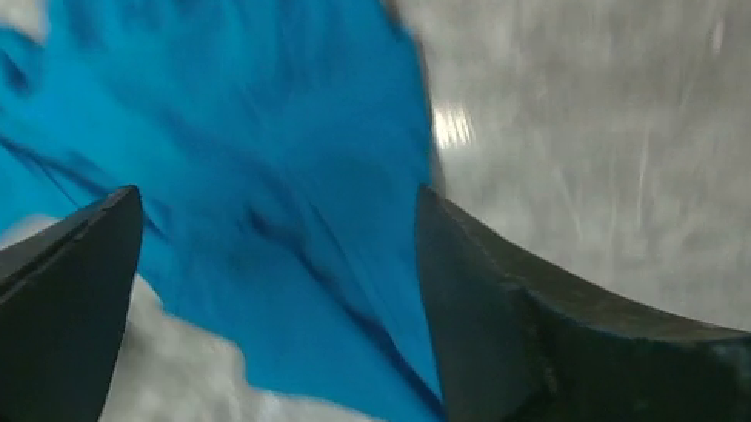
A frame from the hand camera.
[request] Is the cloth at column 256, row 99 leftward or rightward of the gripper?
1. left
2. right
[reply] 1
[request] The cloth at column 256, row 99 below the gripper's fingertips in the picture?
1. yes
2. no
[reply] 2
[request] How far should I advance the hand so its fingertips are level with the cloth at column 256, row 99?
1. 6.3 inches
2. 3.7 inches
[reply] 1
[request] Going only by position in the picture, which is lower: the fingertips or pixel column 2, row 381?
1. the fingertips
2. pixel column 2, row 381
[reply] 2
